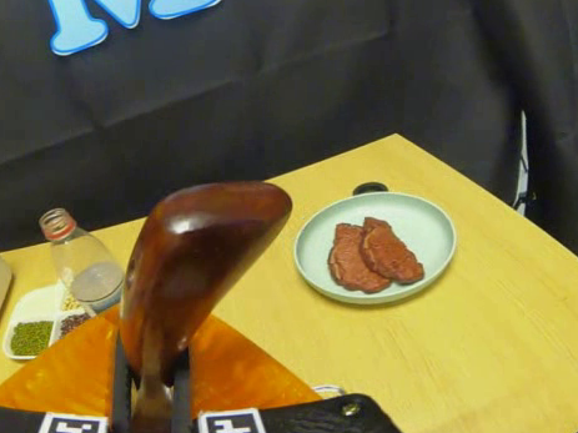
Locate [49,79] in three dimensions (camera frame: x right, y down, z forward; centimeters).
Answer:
(-41.8, -27.2, 58.0)

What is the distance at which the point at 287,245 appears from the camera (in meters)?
0.558

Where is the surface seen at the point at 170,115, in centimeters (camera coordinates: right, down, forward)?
(-21.3, -20.8, 68.7)

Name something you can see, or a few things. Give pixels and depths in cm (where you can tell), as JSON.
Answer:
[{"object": "pale green plate", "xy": [376, 243], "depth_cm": 48.6}, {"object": "shallow divided dish", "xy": [40, 323], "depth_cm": 45.6}, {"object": "small clear bottle", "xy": [80, 261]}, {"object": "wooden table", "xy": [508, 330]}]

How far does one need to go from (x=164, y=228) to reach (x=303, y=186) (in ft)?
1.964

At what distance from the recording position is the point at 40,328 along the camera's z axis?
44.8 centimetres

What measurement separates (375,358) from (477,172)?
672 mm

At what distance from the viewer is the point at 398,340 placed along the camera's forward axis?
39.4 cm

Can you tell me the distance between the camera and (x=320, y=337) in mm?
420

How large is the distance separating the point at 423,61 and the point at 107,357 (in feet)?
2.726

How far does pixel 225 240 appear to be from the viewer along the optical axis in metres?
0.075

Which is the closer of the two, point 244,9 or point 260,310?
point 260,310

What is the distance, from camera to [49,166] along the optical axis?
0.668 m

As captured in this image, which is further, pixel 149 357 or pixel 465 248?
pixel 465 248

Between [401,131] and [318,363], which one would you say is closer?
[318,363]

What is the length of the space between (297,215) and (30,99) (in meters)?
0.529

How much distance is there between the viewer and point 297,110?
754mm

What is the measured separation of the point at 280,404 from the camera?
0.094 m
